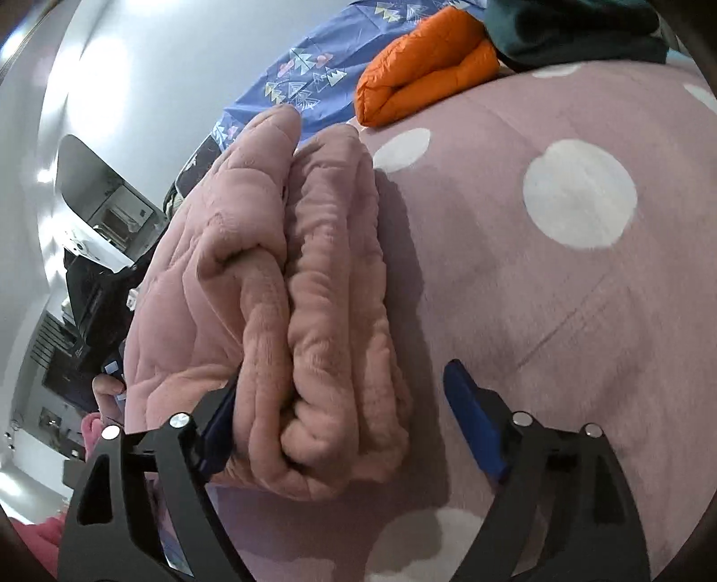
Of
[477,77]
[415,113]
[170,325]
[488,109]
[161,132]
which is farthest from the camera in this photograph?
[161,132]

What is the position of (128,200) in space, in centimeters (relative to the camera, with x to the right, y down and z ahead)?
(-340.2, -136.4, 293.0)

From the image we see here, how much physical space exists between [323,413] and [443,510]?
0.211ft

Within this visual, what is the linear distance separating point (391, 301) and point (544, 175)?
0.12 metres

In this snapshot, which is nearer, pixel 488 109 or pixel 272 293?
pixel 272 293

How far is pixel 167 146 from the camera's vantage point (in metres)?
1.28

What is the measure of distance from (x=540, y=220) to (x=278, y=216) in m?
0.12

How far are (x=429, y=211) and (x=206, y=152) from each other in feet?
4.88

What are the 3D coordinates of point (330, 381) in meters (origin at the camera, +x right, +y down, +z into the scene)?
(-0.008, 0.028, 0.083)

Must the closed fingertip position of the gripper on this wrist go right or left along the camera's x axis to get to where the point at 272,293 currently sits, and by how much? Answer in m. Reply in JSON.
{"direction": "left", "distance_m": 0.031}

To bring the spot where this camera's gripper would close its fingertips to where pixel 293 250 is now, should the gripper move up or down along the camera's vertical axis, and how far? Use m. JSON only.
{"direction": "up", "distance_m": 0.053}

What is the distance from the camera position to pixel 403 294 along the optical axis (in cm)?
15.1

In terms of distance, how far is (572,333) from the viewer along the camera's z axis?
0.250 feet

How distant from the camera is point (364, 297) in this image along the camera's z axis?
121 mm

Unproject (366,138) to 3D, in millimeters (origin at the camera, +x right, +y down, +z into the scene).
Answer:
(15, -208, 335)

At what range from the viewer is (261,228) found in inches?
3.92

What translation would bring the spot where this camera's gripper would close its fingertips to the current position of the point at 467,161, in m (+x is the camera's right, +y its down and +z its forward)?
(0.078, -0.128, 0.039)

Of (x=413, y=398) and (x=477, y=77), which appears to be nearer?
(x=413, y=398)

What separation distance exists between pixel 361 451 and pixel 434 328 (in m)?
0.07

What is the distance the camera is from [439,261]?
145 millimetres

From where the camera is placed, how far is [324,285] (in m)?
0.10

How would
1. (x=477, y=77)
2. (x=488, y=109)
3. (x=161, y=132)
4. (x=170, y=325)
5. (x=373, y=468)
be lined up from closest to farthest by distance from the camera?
(x=373, y=468) < (x=170, y=325) < (x=488, y=109) < (x=477, y=77) < (x=161, y=132)

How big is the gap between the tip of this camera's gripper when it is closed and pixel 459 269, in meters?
0.07

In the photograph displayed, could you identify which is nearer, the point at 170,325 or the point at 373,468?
the point at 373,468

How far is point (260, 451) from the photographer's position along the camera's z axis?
0.07m

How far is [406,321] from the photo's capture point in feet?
0.46

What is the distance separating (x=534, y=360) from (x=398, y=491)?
0.253 ft
